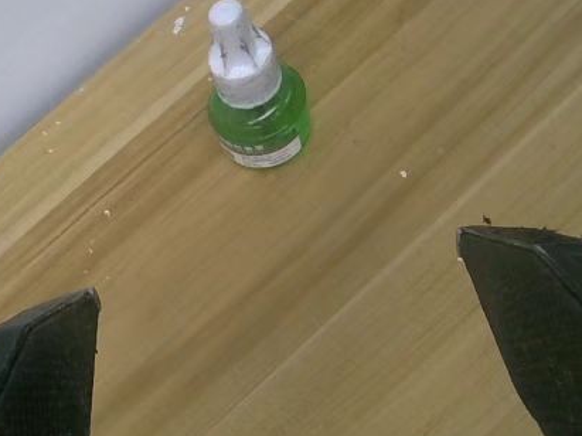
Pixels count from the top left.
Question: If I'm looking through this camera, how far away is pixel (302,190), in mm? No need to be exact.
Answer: 271

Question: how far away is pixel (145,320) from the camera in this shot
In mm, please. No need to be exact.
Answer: 254

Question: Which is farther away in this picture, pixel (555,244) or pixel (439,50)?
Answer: pixel (439,50)

